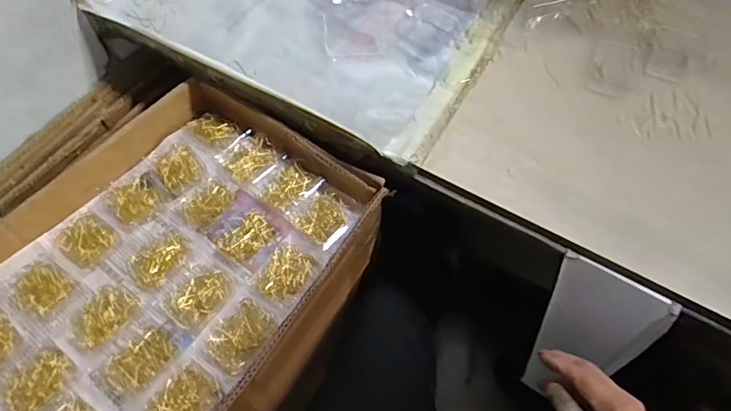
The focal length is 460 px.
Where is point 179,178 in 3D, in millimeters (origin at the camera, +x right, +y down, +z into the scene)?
(-235, -34, 571)

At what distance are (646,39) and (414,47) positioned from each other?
1.104ft

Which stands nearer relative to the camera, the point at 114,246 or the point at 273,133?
the point at 114,246

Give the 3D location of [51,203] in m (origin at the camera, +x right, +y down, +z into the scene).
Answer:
(-0.365, -0.002, 0.520)

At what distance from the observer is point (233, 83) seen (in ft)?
1.937

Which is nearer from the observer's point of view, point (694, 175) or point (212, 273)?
point (212, 273)

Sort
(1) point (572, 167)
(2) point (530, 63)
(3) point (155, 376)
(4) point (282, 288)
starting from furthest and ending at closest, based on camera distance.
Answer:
(2) point (530, 63)
(1) point (572, 167)
(4) point (282, 288)
(3) point (155, 376)

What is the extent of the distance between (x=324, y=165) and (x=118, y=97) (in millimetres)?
355

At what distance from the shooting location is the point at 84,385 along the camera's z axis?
1.423 feet

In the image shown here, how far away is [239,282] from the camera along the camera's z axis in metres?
0.496

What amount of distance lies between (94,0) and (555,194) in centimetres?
64.4

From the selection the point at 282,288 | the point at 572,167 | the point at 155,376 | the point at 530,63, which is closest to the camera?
the point at 155,376

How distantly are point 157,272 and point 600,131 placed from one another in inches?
21.80

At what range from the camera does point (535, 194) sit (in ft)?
1.748

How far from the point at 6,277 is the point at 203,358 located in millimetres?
248

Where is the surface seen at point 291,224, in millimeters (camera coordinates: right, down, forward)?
(-89, 23, 543)

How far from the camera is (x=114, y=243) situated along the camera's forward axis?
20.71 inches

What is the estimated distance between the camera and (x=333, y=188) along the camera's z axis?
0.566 m

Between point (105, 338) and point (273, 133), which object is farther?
point (273, 133)

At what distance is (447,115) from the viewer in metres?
0.578

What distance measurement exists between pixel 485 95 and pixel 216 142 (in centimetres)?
35.1

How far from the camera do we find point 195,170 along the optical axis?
57.9cm

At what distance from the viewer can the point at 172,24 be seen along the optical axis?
61.9cm
